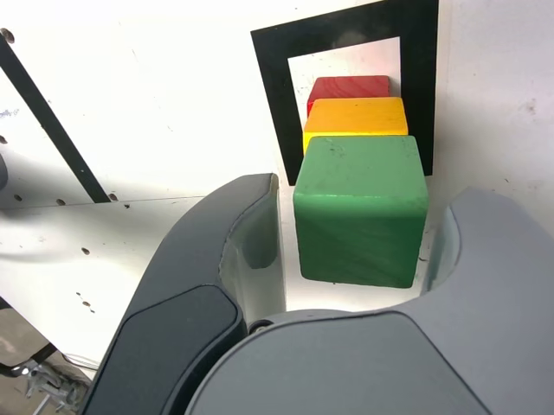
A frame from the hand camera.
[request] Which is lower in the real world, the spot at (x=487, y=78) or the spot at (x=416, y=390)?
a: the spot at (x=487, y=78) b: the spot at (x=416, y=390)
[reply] a
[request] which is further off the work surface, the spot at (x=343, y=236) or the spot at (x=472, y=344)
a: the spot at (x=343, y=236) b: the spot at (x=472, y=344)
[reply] b
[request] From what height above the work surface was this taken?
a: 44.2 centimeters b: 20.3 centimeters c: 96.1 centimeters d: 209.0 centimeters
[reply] b
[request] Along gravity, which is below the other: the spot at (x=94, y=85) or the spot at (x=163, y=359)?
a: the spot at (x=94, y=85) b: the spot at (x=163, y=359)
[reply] a
